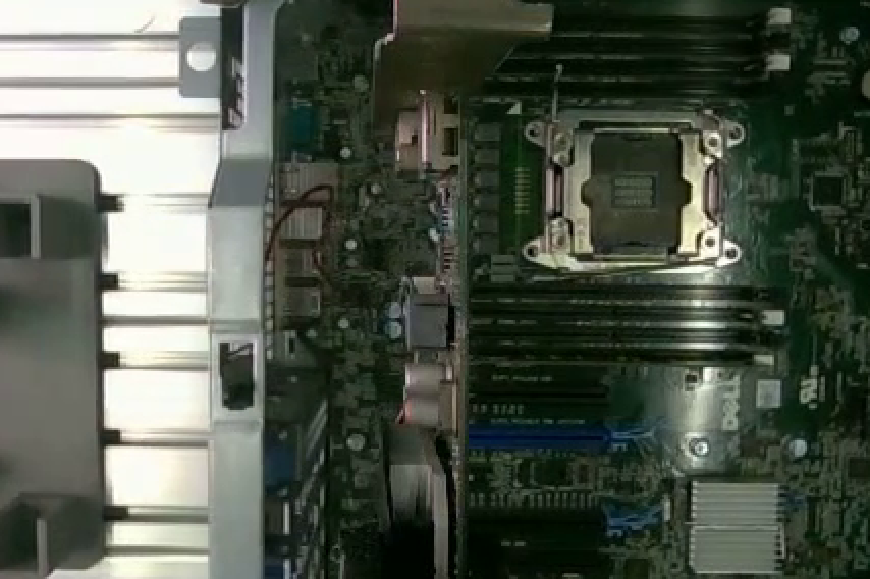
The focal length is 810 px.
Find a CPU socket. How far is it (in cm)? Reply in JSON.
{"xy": [634, 178], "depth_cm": 37.4}
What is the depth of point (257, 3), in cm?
24.5
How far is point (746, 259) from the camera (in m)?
0.377
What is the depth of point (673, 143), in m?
0.372
